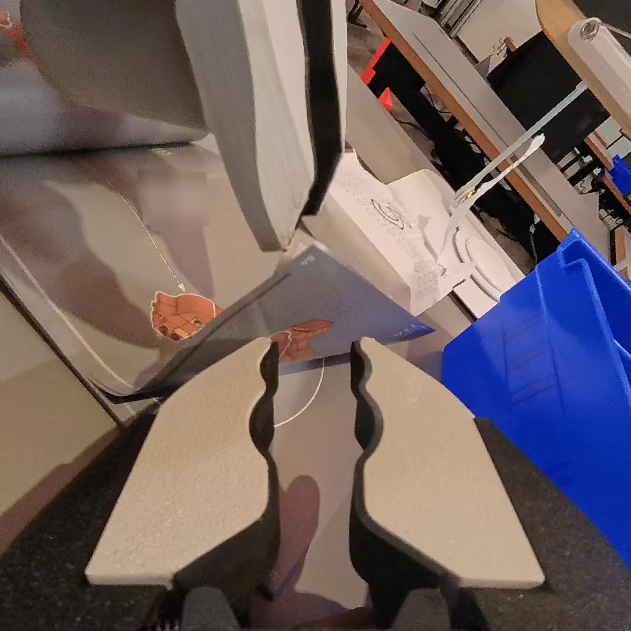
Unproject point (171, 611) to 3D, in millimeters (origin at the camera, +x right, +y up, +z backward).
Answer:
(-22, -45, -58)

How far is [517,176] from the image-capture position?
1417 millimetres

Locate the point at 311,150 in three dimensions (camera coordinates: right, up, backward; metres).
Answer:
(-0.001, 0.038, -0.109)

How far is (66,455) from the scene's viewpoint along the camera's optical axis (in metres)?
0.125

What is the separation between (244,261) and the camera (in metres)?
0.220

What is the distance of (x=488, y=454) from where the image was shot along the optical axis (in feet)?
0.269

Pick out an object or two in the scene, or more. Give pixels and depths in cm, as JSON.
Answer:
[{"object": "booklet", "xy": [73, 225], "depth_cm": 17.0}, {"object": "lifted page", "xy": [335, 302], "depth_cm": 14.5}]

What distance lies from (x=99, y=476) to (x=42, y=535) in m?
0.013

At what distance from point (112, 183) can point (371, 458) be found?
0.172 metres

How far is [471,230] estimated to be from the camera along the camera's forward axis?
1.427 ft

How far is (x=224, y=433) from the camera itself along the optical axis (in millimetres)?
86

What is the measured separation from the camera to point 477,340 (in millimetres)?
257

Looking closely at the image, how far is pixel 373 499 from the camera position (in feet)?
0.233
